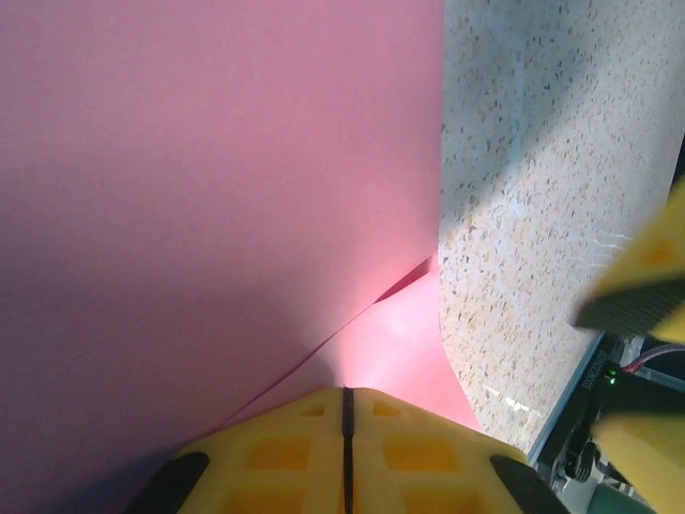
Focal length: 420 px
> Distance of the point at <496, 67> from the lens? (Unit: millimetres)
110
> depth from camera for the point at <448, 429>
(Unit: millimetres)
69
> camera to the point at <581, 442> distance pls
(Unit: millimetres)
315
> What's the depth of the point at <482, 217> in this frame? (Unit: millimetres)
127
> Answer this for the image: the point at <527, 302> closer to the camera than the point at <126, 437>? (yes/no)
no
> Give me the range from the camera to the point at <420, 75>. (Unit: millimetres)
88
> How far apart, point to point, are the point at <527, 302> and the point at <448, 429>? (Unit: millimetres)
128
